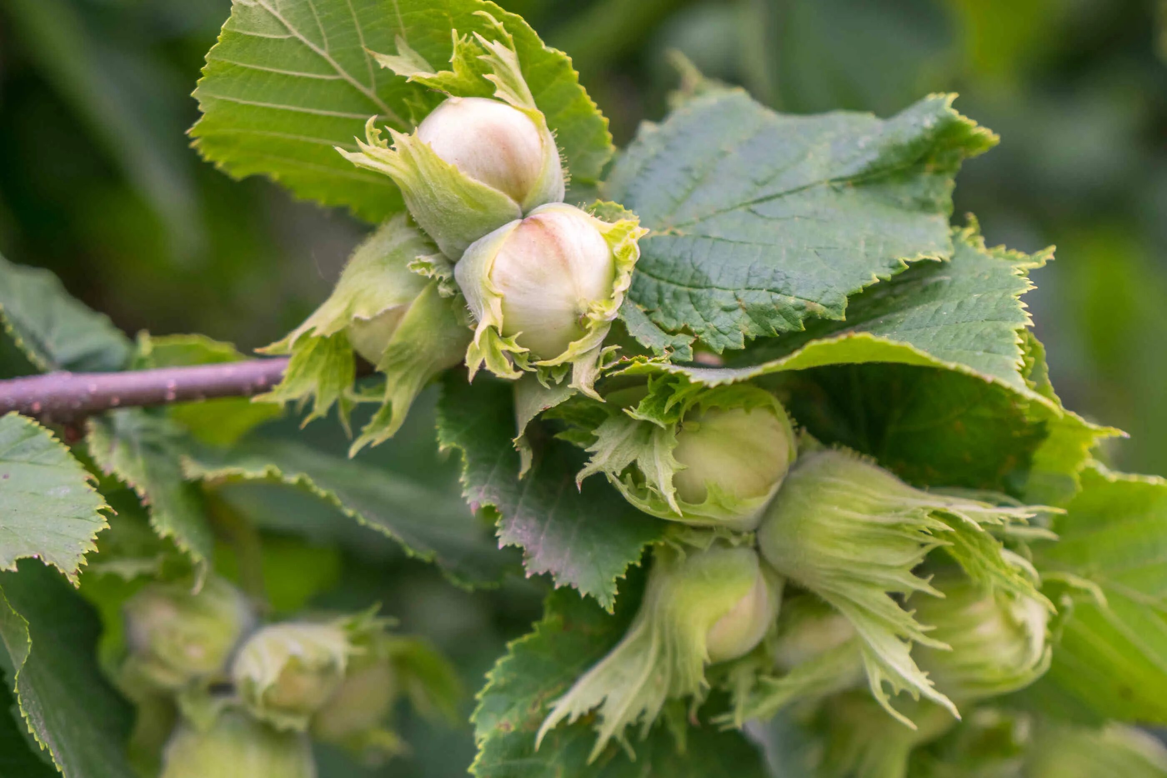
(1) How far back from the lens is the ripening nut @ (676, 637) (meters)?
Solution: 0.211 m
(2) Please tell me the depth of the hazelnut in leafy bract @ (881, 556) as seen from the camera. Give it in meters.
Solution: 0.206 m
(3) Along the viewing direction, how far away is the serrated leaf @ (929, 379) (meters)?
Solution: 0.225 m
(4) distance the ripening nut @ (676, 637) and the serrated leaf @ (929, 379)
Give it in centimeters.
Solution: 5.5 cm
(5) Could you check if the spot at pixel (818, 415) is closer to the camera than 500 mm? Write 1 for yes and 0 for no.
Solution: 1
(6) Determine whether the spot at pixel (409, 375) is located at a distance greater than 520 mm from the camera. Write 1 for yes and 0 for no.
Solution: 0
